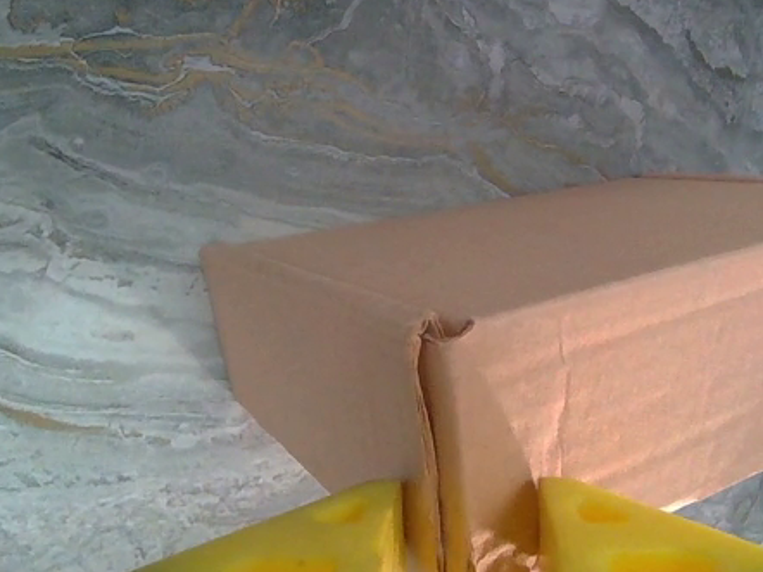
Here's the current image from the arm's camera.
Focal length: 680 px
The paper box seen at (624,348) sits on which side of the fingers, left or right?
Confirmed: right.
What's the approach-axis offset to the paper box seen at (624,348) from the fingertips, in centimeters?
Approximately 1.3 centimeters.
